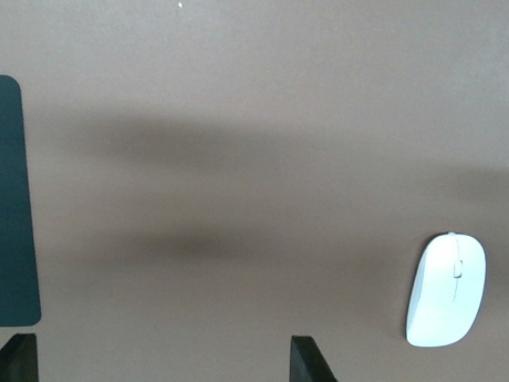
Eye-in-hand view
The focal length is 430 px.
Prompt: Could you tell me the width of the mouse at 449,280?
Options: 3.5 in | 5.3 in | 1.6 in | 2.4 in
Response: 2.4 in

